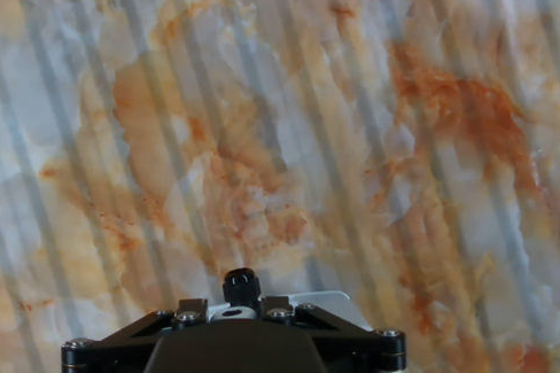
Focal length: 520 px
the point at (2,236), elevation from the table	0 centimeters
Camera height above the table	43 centimeters
